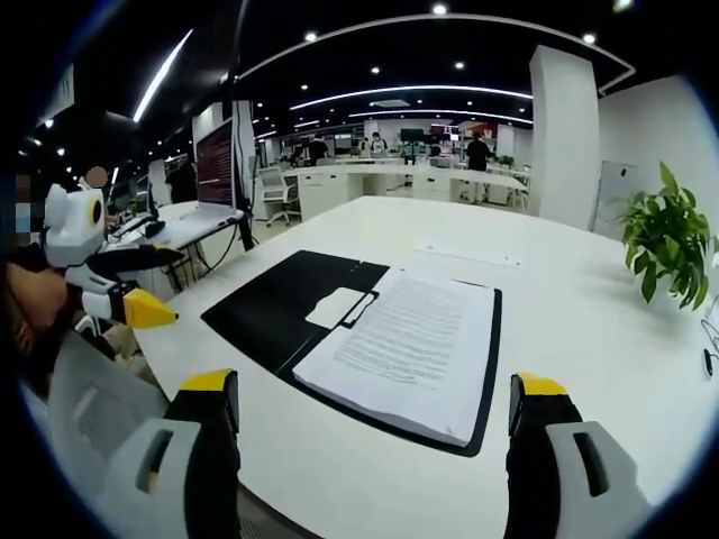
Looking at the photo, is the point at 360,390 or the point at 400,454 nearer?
the point at 400,454

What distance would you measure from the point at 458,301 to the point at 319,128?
20.995 feet

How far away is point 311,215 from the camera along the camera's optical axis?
9.362 feet

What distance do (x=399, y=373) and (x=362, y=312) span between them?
12.7cm

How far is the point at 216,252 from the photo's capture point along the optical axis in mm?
1695

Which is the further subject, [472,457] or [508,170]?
[508,170]

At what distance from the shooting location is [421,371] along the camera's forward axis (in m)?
0.256

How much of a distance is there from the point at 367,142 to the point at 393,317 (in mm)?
6070

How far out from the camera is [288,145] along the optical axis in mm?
5134

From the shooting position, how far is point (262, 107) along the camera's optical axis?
164.89 inches

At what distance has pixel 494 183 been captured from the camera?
6.447 ft

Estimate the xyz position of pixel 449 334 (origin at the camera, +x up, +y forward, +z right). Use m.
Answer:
(-0.080, 0.307, 0.111)

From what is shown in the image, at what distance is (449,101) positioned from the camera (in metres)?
4.780

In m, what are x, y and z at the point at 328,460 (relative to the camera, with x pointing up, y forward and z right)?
(-0.177, 0.173, -0.038)

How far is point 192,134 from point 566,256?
18.692 ft

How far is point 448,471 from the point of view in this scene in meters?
0.155

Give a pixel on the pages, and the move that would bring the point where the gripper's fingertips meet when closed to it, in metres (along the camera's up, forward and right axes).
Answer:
[411, 337], offset (-0.021, 0.181, 0.053)

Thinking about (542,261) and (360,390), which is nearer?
(360,390)
